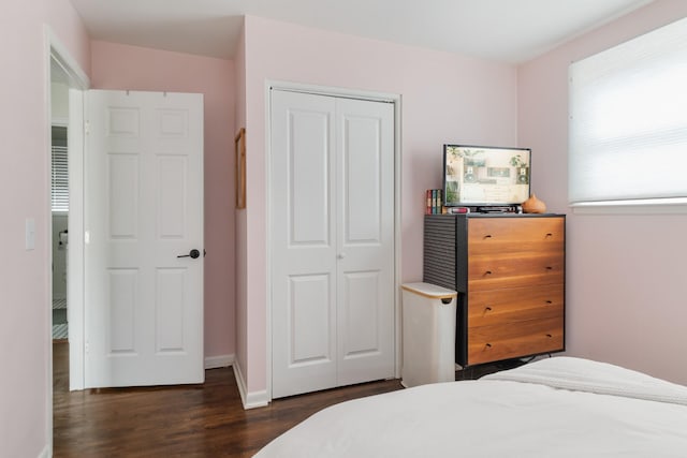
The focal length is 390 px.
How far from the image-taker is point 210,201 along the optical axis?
129 inches

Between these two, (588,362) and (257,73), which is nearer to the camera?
(588,362)

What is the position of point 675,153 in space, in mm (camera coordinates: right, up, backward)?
(1935, 438, -2250)

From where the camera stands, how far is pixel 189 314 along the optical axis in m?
2.94

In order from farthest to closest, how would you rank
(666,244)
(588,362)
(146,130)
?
(146,130), (666,244), (588,362)

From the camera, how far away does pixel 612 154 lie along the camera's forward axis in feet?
8.52

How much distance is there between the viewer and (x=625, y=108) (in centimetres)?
252

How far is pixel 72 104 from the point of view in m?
2.76

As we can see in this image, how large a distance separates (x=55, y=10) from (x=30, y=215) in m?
1.20

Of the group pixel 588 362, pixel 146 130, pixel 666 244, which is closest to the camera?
pixel 588 362

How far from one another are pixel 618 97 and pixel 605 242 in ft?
3.19

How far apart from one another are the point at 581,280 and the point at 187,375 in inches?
118

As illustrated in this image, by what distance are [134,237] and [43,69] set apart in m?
1.27

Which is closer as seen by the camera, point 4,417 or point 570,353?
point 4,417

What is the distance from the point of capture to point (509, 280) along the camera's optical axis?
107 inches

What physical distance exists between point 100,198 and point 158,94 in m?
0.87

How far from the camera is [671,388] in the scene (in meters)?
1.17

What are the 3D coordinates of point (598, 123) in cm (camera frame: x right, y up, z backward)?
(177, 73, -269)

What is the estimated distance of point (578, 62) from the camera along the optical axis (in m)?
2.84

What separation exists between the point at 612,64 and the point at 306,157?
7.07 ft

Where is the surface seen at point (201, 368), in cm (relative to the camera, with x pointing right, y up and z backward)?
(-107, -105, -291)

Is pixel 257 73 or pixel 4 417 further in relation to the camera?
pixel 257 73

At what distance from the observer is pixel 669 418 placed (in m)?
1.01
